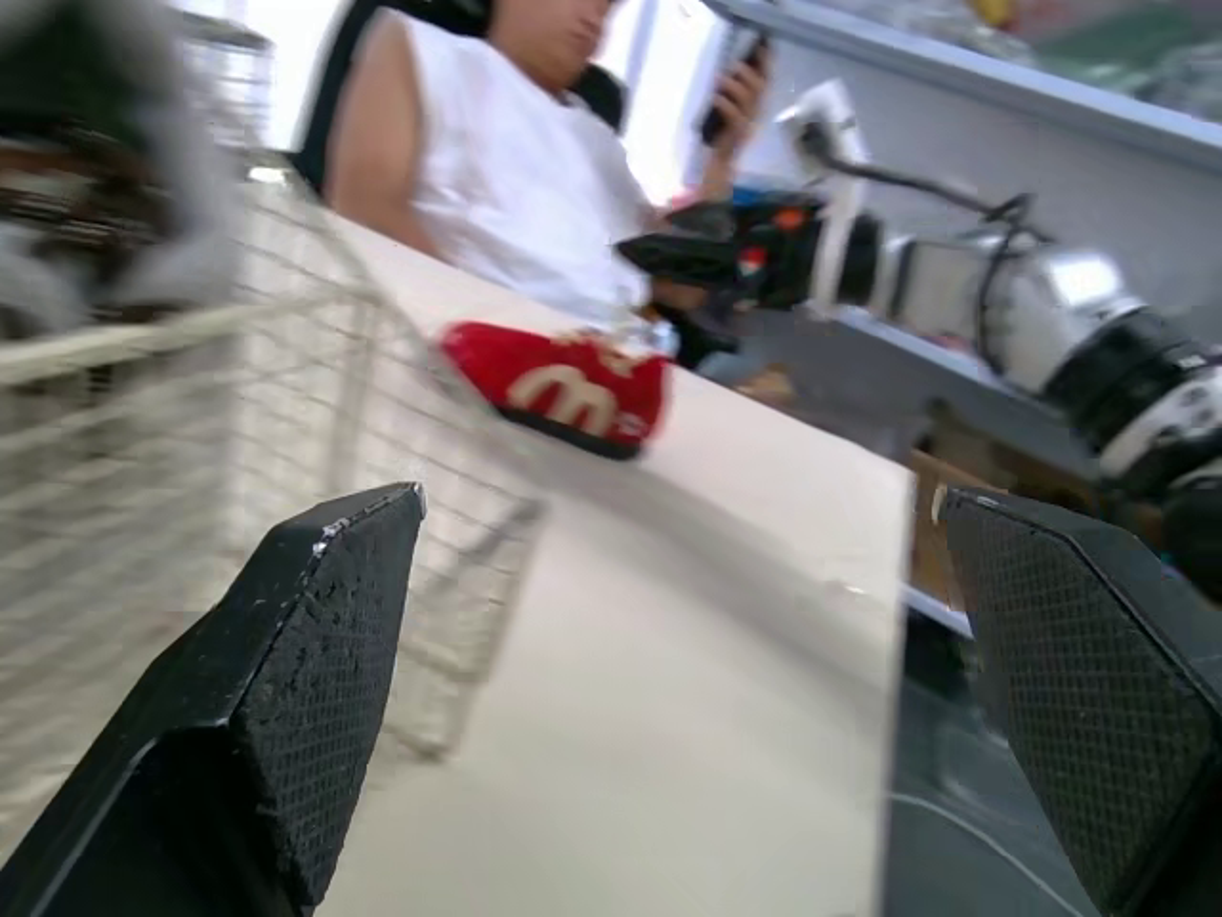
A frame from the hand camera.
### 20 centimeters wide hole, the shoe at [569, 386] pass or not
yes

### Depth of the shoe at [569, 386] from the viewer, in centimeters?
approximately 47.8 centimeters

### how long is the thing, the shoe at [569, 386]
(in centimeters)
approximately 15.3 centimeters

